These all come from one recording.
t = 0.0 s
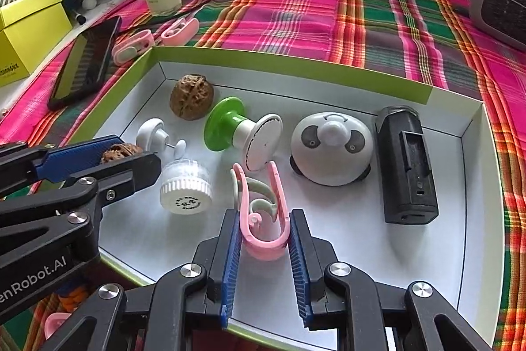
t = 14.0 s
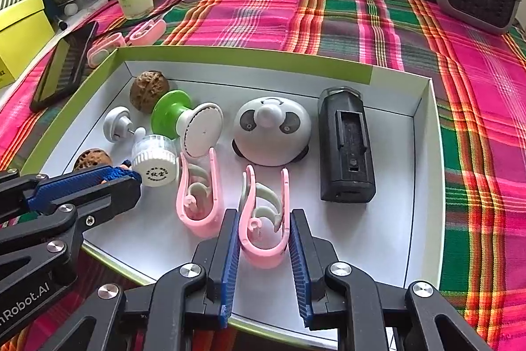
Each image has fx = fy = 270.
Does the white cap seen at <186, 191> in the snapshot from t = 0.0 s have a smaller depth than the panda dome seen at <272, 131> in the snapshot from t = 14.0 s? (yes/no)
Yes.
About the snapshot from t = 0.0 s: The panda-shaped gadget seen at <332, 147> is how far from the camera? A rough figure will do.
5 inches.
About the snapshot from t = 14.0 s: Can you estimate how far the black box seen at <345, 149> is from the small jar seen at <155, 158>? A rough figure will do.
4 inches.
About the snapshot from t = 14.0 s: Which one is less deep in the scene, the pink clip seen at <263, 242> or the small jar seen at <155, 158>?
The pink clip.
